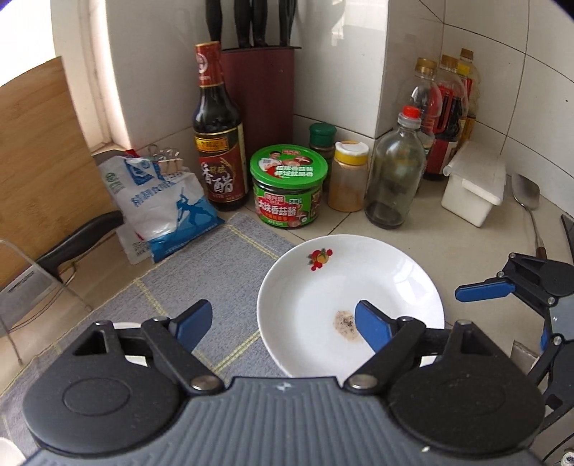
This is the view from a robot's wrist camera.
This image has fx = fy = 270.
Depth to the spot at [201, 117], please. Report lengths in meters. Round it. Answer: 0.31 meters
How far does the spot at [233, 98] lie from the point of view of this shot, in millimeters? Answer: 332 millimeters
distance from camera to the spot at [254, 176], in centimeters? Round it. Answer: 34 centimeters
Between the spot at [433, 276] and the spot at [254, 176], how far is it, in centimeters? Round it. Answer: 27 centimeters
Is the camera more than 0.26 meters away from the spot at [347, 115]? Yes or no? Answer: yes
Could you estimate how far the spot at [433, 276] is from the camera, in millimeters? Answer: 305 millimeters
